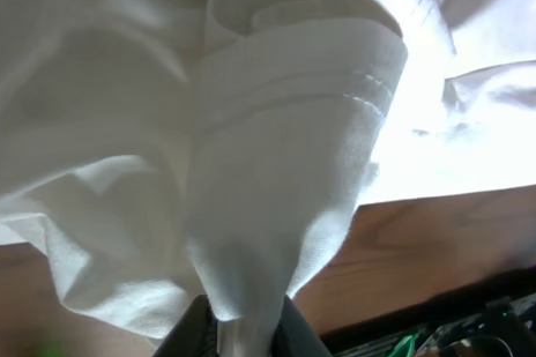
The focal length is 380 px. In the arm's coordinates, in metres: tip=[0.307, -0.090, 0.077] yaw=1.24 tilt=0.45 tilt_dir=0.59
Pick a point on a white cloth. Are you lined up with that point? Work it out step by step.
White cloth: at (125, 123)
Spot straight below the gripper: (160, 135)
Gap right in the picture ≈ -0.013 m
Gap up in the picture ≈ 0.007 m
Picture right, in the arm's axes = (cos(yaw), sin(yaw)) = (cos(1.24), sin(1.24)) = (0.325, 0.946)
Picture up, in the arm's axes = (-sin(yaw), cos(yaw)) = (-0.946, 0.325)
Move = gap right × picture right + gap up × picture up = -0.013 × (0.325, 0.946) + 0.007 × (-0.946, 0.325) = (-0.011, -0.010) m
Target = tip + move = (0.307, -0.090) + (-0.011, -0.010) = (0.296, -0.100) m
Distance to move = √((-0.011)² + (-0.010)²) = 0.015 m
Lined up (within 0.02 m)? 0.015 < 0.02, so yes
